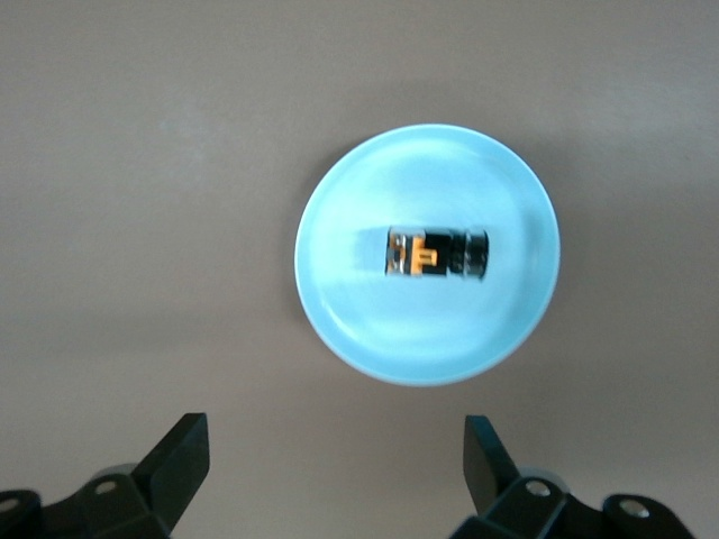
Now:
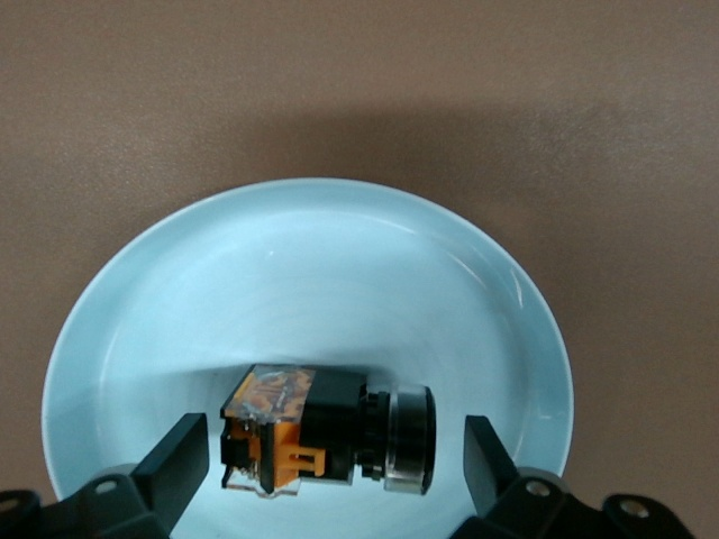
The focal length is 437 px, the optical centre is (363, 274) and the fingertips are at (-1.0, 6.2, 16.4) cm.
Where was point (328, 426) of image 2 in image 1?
[437, 242]
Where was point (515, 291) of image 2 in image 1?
[529, 187]
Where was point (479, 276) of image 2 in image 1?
[510, 179]
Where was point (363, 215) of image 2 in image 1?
[450, 145]
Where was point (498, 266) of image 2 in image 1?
[520, 173]
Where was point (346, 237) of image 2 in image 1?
[441, 158]
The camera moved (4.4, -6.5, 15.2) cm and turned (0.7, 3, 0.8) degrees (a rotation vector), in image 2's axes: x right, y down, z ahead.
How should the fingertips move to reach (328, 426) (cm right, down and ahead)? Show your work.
In image 1: (437, 242)
Lens distortion: small
Corrected for the turn = (437, 242) rotated by (-0.7, -3, -0.8) degrees = (413, 247)
Shift in y = 247 - 426 = -179 px
Pixels from centre = 247 - 274 = -27 px
Depth = (focal length · move down - pixels from centre · move ahead) / shift = (437 · (-6.5) - (-27) · 15.2) / (-179) = (-2840.5 - (-410.4)) / (-179) = -2430.1 / (-179) = 13.6 cm
Right of the camera = (x - centre x) · depth / focal length = (328 - 363) · 13.6 / 437 = -1.1 cm
Down from the camera = (y - centre y) · depth / focal length = (426 - 274) · 13.6 / 437 = 4.7 cm
Offset = (right, down, depth) - fingertips = (-1.1, 4.7, 13.6) - (-1.0, 6.2, 16.4) = (-0.1, -1.5, -2.8) cm
If I closed now, would that point be between the fingertips? maybe
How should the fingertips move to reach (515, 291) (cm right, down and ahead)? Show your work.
In image 1: (529, 187)
Lens distortion: small
Corrected for the turn = (529, 187) rotated by (-0.7, -3, -0.8) degrees = (502, 192)
Shift in y = 192 - 291 = -99 px
Pixels from centre = 192 - 274 = -82 px
Depth = (focal length · move down - pixels from centre · move ahead) / shift = (437 · (-6.5) - (-82) · 15.2) / (-99) = (-2840.5 - (-1246.4)) / (-99) = -1594.1 / (-99) = 16.1 cm
Right of the camera = (x - centre x) · depth / focal length = (515 - 363) · 16.1 / 437 = 5.6 cm
Down from the camera = (y - centre y) · depth / focal length = (291 - 274) · 16.1 / 437 = 0.6 cm
Offset = (right, down, depth) - fingertips = (5.6, 0.6, 16.1) - (-1.0, 6.2, 16.4) = (6.6, -5.6, -0.3) cm
If I closed now, would that point be between the fingertips? no
